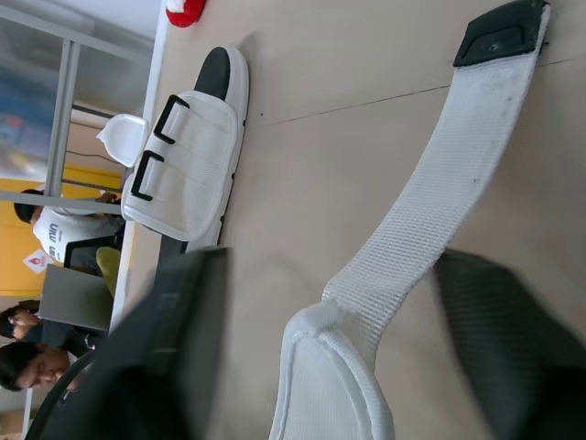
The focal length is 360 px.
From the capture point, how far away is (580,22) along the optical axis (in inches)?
3.77

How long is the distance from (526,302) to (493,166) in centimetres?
4.0

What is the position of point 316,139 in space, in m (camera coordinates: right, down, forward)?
(0.012, -0.044, 0.192)

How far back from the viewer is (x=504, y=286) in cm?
7.3

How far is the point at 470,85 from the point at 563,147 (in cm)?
3.4

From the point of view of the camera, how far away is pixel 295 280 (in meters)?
0.18

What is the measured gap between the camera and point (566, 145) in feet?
0.29

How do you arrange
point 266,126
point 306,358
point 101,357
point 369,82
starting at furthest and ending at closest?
1. point 266,126
2. point 369,82
3. point 306,358
4. point 101,357

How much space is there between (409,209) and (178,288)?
67 mm

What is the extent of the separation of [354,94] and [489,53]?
0.230 feet

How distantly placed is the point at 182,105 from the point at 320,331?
0.730 ft

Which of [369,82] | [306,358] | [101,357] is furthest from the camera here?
[369,82]

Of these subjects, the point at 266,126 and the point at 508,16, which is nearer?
the point at 508,16

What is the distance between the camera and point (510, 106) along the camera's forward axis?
0.10 meters

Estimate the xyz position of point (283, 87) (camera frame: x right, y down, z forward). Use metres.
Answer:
(-0.007, -0.088, 0.235)

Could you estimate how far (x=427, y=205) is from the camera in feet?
0.32

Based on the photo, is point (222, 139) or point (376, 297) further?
point (222, 139)

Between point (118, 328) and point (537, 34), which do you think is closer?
point (118, 328)

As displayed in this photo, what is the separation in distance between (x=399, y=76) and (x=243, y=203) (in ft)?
0.49

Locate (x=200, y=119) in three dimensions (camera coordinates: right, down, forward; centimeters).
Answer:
(-7.0, -7.5, 26.2)

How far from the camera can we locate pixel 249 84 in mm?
282

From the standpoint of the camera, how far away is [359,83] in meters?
0.17

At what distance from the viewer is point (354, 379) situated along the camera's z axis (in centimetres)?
7.4
